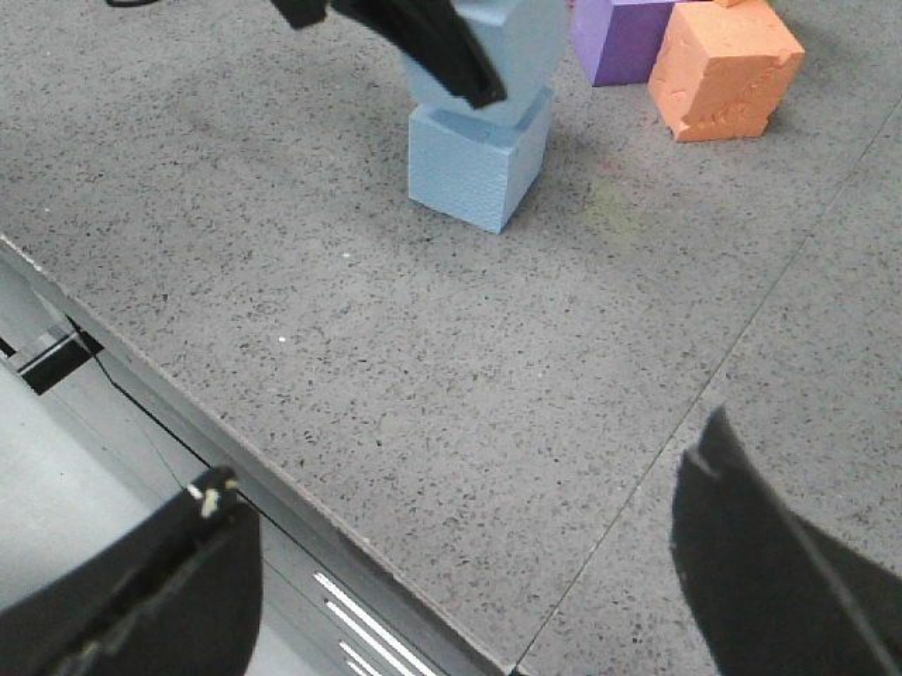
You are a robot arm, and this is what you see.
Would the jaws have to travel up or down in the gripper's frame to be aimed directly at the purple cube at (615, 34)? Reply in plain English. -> For pointing at the purple cube at (615, 34), the required vertical shift in the gripper's frame is up.
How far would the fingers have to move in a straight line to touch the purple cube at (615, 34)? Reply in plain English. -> The purple cube at (615, 34) sits 16 inches from the gripper's fingertips.
